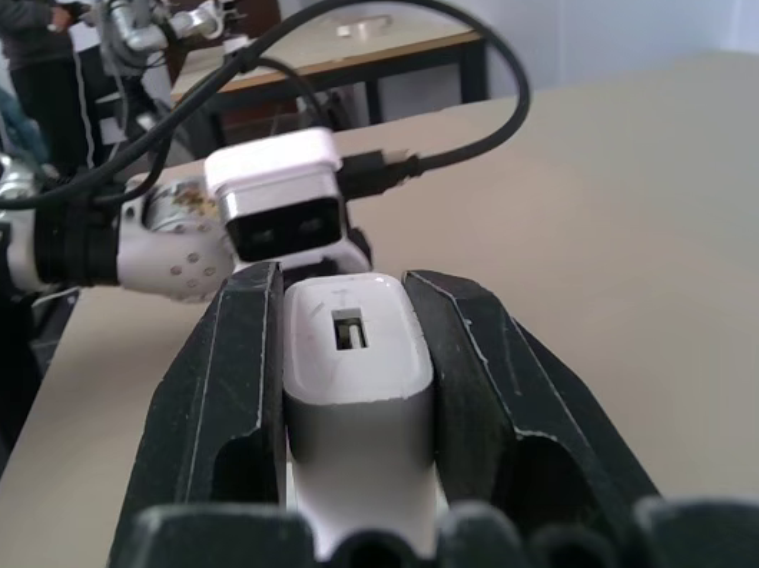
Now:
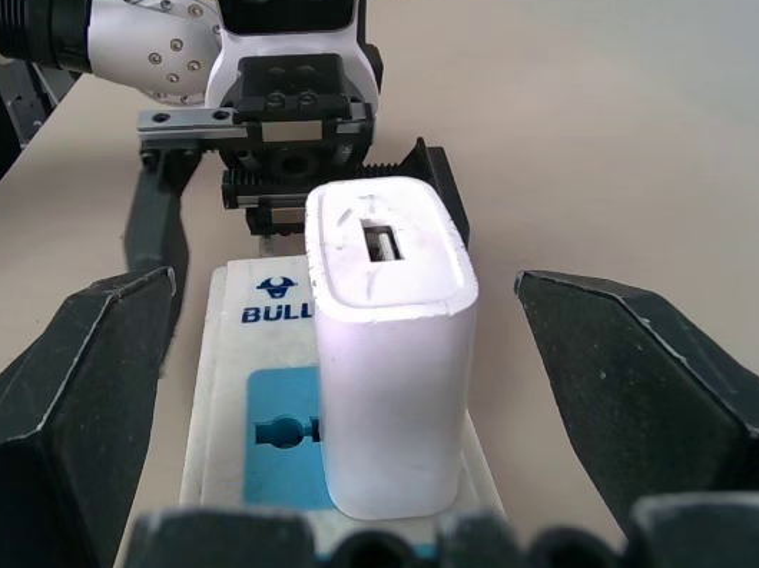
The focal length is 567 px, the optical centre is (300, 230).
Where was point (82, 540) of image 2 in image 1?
on the gripper
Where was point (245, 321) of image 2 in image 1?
hidden
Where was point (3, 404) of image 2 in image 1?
on the gripper
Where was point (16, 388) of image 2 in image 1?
on the gripper
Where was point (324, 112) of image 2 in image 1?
hidden
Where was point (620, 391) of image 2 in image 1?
on the gripper
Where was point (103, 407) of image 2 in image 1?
on the gripper
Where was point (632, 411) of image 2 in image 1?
on the gripper
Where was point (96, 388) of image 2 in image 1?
on the gripper
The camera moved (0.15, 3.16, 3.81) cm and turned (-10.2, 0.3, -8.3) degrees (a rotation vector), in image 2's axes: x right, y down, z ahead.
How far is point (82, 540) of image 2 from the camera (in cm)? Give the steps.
Match in image 1: it moves with the camera, so can't triangulate
Depth by eye ≈ 6.4 cm
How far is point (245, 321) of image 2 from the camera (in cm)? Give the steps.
Match in image 1: hidden, so can't triangulate
Depth by eye ≈ 15.2 cm
